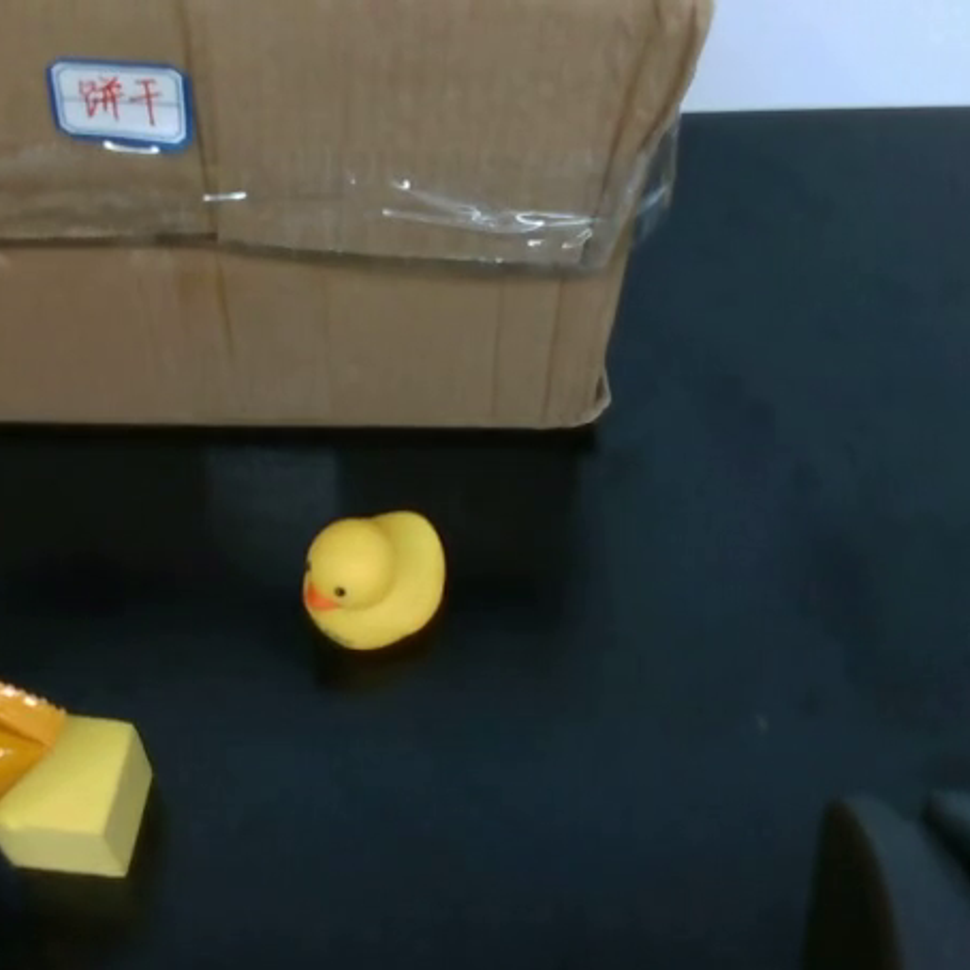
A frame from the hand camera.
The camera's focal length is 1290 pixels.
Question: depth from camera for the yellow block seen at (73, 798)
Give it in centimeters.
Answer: Around 36.8 cm.

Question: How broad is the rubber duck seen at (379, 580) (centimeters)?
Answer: I'd say 5.0 cm.

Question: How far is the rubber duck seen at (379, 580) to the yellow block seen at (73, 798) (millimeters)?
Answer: Straight line: 116 mm.

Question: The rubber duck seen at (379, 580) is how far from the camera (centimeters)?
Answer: Depth: 41.7 cm.

